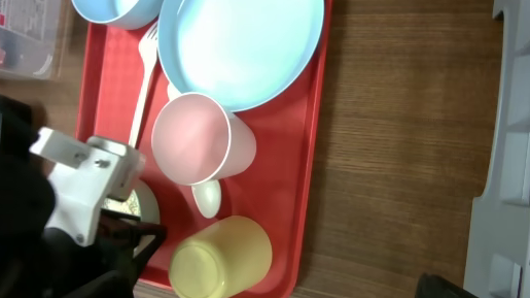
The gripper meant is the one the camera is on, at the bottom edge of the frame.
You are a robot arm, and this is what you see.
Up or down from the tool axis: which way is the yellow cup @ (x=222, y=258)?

down

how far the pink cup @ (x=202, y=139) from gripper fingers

0.253m

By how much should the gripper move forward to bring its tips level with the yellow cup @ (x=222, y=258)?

0.140m

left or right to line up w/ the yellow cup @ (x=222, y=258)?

left

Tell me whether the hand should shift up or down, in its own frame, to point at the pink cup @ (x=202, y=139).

down

